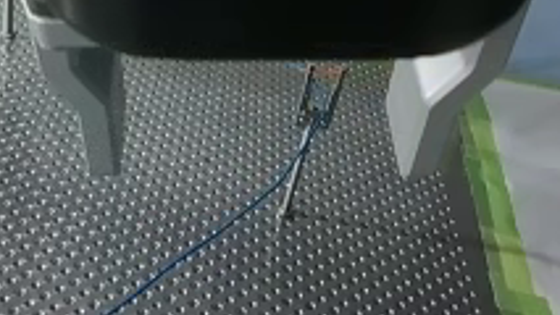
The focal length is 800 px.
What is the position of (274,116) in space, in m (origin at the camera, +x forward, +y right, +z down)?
(0.919, -0.006, -0.047)

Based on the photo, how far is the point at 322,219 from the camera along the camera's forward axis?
79.0 centimetres

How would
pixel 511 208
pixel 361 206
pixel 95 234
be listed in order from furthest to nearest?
pixel 511 208 > pixel 361 206 > pixel 95 234

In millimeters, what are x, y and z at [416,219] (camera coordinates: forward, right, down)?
(824, 136, 62)

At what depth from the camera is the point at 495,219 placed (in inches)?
33.67

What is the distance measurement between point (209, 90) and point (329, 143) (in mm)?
155

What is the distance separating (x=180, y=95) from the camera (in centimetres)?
90.9

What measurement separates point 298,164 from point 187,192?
0.11 metres

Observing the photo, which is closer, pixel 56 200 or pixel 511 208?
pixel 56 200

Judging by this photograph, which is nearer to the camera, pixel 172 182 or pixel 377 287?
pixel 377 287

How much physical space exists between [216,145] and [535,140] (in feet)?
1.33

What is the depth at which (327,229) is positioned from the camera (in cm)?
77.9

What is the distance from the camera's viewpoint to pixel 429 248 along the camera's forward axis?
2.600 feet

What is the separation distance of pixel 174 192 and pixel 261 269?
0.12 meters

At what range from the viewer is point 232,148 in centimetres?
85.0

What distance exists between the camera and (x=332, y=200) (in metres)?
0.82

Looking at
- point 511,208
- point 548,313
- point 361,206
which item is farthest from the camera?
point 511,208

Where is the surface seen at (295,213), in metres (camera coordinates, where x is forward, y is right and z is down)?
(0.788, 0.015, 0.055)

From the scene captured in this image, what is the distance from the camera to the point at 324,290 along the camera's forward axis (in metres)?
0.71

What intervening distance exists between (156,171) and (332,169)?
19.2 centimetres

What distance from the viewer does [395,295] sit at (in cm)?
72.7

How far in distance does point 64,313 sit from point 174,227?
145mm

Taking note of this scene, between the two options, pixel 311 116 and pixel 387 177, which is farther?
pixel 387 177
